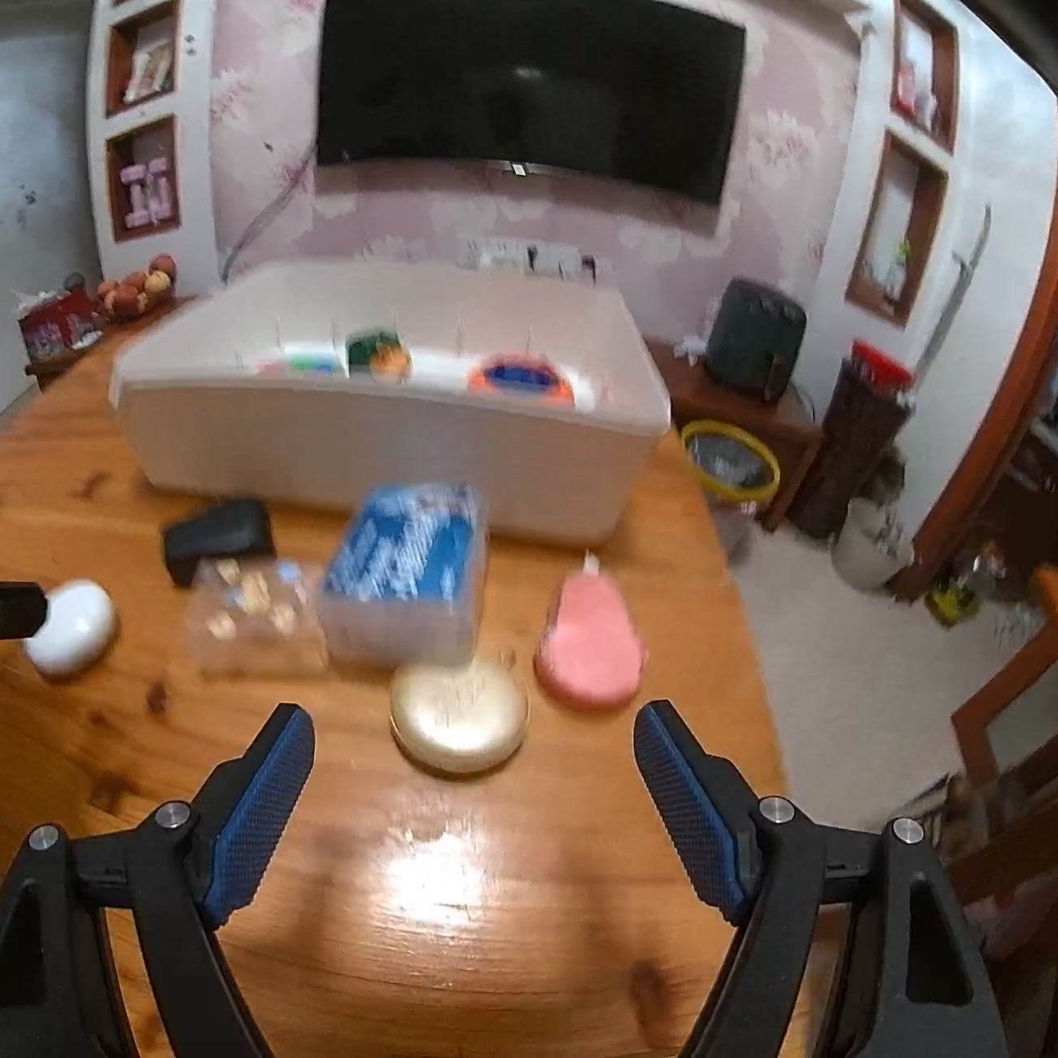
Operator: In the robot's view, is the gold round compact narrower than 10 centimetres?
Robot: yep
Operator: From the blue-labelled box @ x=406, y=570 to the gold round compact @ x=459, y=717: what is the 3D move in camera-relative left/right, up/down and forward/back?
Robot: 1.9 centimetres to the right, 5.2 centimetres down, 0.7 centimetres back
